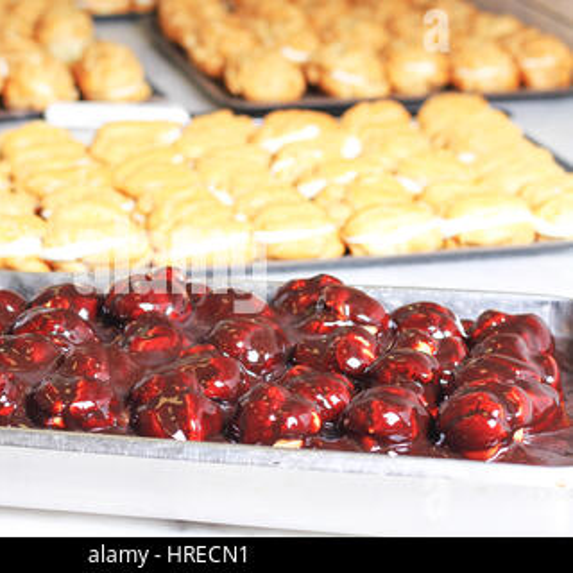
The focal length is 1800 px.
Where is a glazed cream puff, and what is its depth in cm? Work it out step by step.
Position in the image: (94, 237)
Opposite edges: (45, 231), (149, 244)
Apparent size = sqrt((149 - 45)^2 + (244 - 231)^2) = 105 px
Physical size ≈ 5.9 cm
Distance from the camera = focal length * physical size / apparent size = 1800 * 5.9 / 105 = 101.1 cm
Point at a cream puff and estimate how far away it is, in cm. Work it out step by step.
Position in the image: (264, 77)
Opposite edges: (224, 70), (305, 85)
Apparent size = sqrt((305 - 224)^2 + (85 - 70)^2) = 82 px
Physical size ≈ 5.9 cm
Distance from the camera = focal length * physical size / apparent size = 1800 * 5.9 / 82 = 129.5 cm
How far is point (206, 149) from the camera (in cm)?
115.3
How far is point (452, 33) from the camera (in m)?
1.396
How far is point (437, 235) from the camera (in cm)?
104.5
